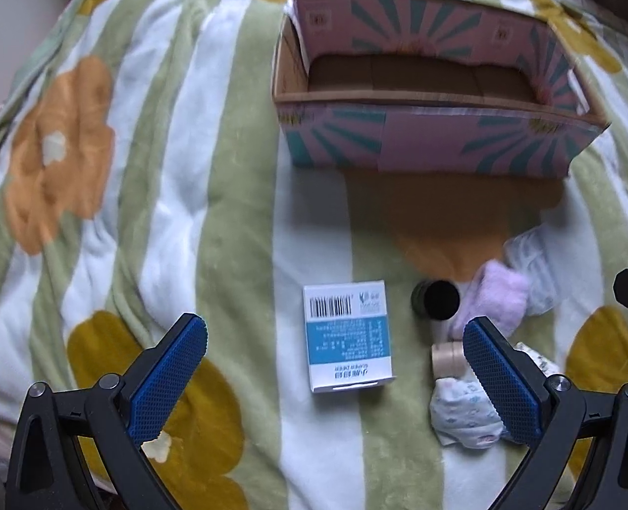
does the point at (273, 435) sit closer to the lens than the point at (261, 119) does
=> Yes
